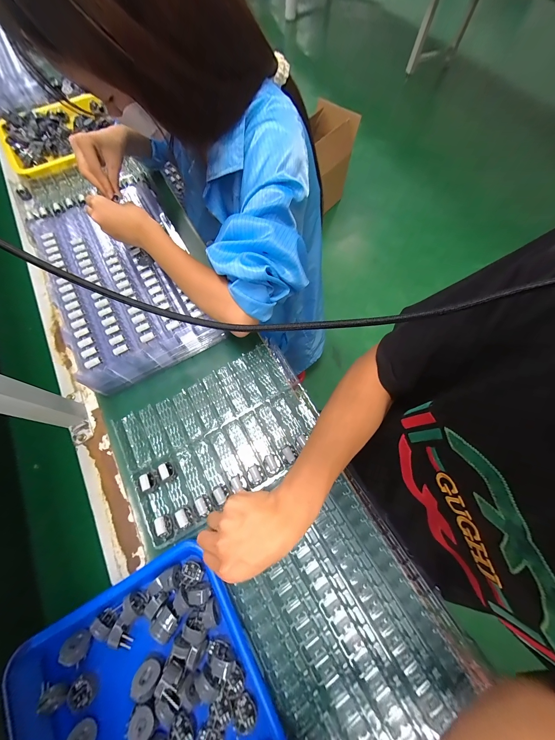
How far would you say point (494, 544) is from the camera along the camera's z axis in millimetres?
218

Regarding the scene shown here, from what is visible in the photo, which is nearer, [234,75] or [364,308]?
[234,75]

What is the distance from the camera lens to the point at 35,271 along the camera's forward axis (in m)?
0.521

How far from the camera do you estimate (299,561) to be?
336mm

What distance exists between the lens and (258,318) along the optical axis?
14.55 inches

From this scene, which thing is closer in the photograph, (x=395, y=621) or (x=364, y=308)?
(x=395, y=621)

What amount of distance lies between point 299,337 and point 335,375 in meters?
0.453

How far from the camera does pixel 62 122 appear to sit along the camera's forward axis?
28.08 inches

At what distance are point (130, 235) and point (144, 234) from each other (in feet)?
0.087

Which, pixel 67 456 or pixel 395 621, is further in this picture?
pixel 67 456

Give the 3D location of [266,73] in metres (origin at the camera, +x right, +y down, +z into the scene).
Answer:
(-0.015, -0.420, 0.360)

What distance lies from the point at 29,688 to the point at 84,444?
266 mm

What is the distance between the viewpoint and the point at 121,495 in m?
0.375

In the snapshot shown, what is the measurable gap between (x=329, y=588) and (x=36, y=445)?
0.479m

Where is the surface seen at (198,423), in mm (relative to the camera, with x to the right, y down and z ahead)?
(-127, 87, 412)

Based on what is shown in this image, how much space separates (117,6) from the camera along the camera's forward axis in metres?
0.222

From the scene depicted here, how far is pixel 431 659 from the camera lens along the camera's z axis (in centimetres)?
30.2

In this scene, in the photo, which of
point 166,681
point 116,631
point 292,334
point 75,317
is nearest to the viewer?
point 166,681

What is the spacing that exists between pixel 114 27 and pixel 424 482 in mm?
538

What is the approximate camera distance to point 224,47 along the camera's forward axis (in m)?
0.288

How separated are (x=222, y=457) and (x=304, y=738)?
312mm

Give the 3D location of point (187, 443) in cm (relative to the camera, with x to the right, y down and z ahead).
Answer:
(-14.1, 11.5, 40.0)

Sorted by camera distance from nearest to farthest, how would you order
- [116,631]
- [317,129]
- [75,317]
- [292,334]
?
[116,631] → [75,317] → [292,334] → [317,129]
